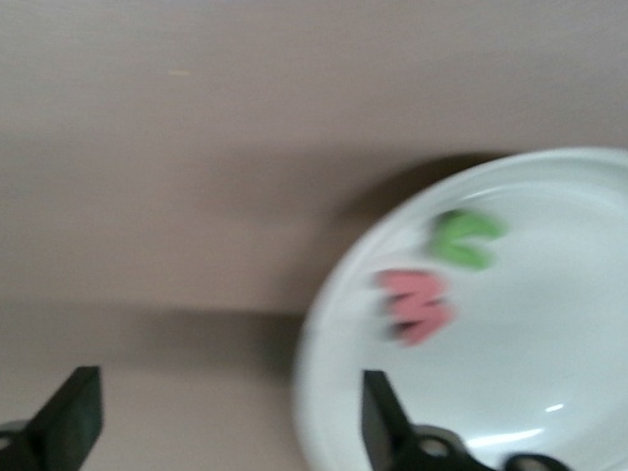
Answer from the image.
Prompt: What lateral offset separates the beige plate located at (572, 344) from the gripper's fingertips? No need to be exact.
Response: 153 mm right

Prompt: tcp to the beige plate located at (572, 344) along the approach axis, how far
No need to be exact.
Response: 52 mm

